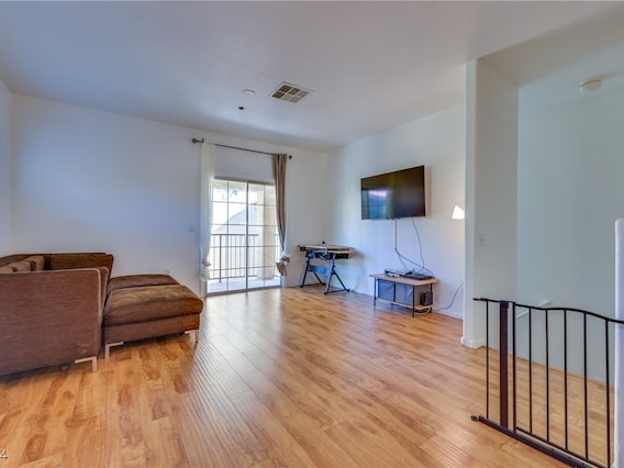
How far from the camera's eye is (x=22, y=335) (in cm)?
192

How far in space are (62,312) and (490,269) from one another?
12.1 feet

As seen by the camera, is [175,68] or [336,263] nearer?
[175,68]

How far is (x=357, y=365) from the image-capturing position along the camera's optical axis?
242cm

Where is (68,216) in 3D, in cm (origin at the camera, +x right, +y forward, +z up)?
(-321, 368, 22)

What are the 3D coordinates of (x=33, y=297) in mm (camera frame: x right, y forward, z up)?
(-1943, 1932, -440)

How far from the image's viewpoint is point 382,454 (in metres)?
1.46

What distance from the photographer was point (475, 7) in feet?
7.03

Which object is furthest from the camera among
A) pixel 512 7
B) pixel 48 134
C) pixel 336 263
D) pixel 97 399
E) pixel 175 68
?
pixel 336 263

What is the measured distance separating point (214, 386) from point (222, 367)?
0.28 metres

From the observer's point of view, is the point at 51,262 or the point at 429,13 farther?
the point at 51,262

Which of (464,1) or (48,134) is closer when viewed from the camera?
(464,1)

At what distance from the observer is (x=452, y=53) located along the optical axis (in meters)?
2.70

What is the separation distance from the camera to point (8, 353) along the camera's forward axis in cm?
189

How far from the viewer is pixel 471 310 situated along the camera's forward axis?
112 inches

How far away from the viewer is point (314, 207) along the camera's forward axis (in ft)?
20.2

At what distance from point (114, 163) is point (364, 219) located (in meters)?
3.95

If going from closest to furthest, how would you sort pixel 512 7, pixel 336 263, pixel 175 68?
pixel 512 7, pixel 175 68, pixel 336 263

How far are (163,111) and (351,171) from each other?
10.7 ft

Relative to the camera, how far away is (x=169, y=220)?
4.44 meters

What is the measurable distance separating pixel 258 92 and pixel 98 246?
9.78ft

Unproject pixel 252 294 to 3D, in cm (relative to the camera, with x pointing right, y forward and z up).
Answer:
(-104, 495, -104)

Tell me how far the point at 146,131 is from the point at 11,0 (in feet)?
7.67
